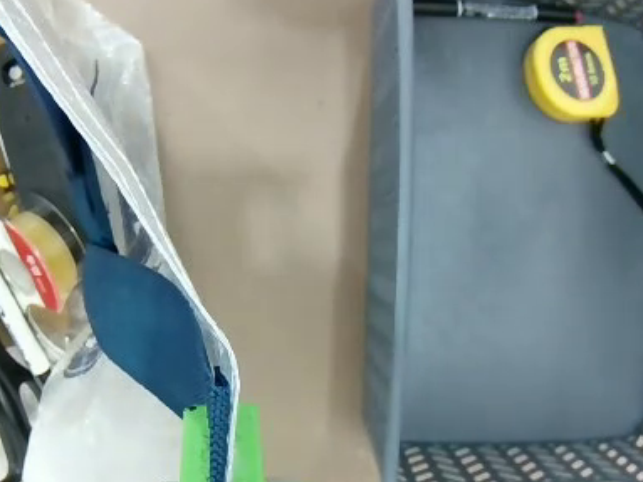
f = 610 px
Q: Depth to the pen at (501,10), please. Report lengths in inches.
A: 14.5
Q: quick check: the point at (393,27) or the point at (143,113) closer to cam?
A: point at (393,27)
Q: What's the range from the camera to the yellow tape measure at (571,69) in inches?
A: 13.7
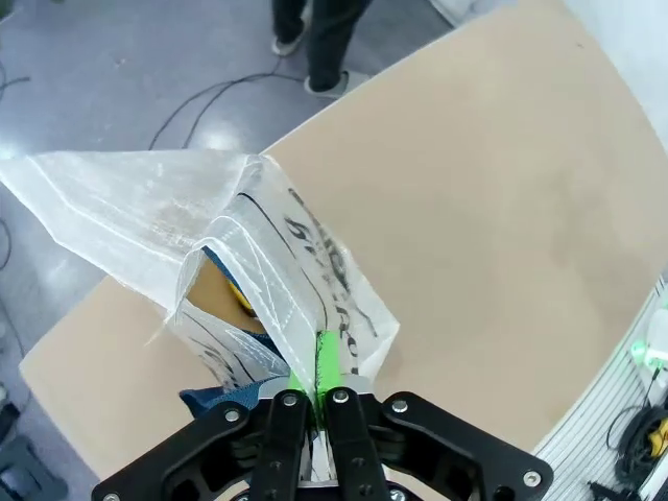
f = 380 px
Q: Depth to the point at (97,279), please. Report lengths in inches.
A: 47.6
Q: quick check: the point at (77,122) or the point at (304,170) closer to cam?
A: point at (304,170)
Q: What's the range from the camera to the point at (591,432) in inches?
A: 25.8
